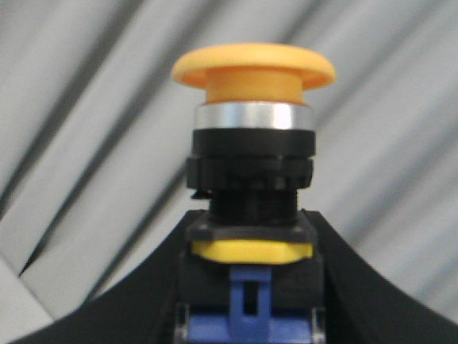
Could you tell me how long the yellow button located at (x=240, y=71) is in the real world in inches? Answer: 1.6 inches
